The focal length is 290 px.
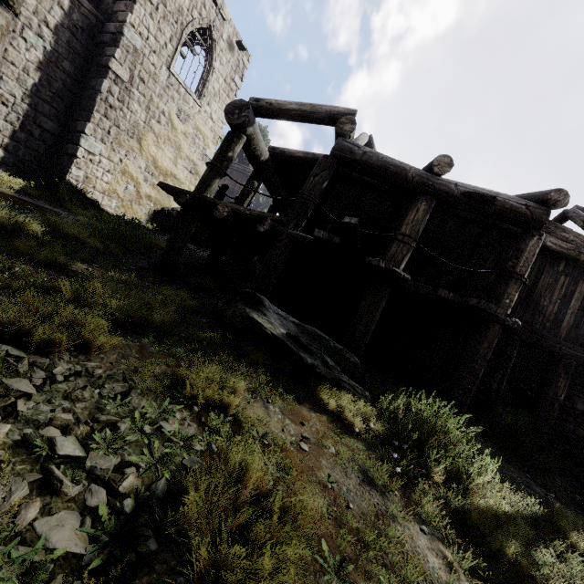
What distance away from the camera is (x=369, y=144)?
1320 centimetres

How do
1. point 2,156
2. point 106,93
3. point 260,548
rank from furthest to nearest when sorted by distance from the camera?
point 106,93, point 2,156, point 260,548

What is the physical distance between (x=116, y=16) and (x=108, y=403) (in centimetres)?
1407

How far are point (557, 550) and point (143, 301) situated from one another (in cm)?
615

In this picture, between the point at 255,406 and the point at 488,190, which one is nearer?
the point at 255,406

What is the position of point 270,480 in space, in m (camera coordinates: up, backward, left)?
(-1.44, -2.23, 0.16)

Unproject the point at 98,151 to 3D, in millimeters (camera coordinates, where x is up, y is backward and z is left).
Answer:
(5096, -10555, 7009)

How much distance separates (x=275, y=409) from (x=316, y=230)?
10.5 ft

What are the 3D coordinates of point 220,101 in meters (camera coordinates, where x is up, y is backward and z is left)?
(9.75, -14.96, 3.67)

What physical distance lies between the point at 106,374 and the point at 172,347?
1015 mm

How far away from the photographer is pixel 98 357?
9.49ft

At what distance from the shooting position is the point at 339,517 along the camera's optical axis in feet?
8.02

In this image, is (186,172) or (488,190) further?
(186,172)

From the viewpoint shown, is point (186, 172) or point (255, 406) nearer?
point (255, 406)

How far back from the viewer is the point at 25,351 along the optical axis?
2506 millimetres

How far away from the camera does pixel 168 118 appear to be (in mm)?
12688

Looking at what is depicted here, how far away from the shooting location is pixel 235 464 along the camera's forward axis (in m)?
2.19

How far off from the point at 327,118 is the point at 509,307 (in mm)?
5594

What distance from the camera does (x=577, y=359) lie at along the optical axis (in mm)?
7660

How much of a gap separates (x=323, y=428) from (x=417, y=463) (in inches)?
59.3

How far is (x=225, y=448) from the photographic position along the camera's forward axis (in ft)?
7.52

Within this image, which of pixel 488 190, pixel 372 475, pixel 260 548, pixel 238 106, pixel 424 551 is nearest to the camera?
pixel 260 548

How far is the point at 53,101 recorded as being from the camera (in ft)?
33.1
